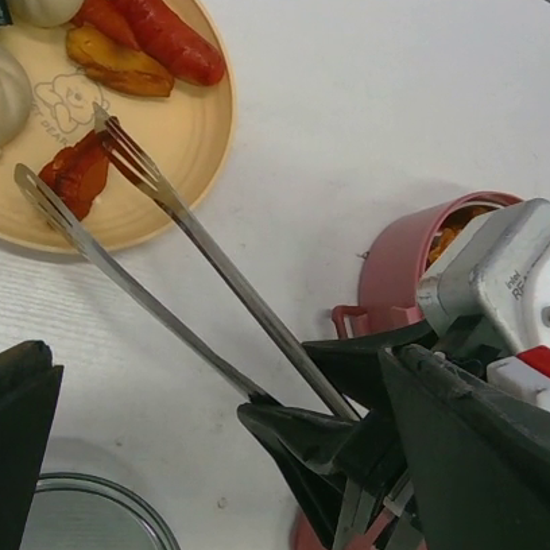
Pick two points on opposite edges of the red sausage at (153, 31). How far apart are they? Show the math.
Real size ≈ 2.8 cm
Endpoints: (140, 44), (173, 12)
Size in pixels = √((173 - 140)² + (44 - 12)²) = 46 px
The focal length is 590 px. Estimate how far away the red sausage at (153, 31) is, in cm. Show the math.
Distance = focal length · real size / size in pixels = 590 · 2.8 / 46 = 35.9 cm
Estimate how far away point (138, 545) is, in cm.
33.9
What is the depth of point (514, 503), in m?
0.083
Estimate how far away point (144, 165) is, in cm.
35.4
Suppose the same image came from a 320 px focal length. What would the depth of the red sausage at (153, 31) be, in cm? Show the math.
Distance = focal length · real size / size in pixels = 320 · 2.8 / 46 = 19.5 cm
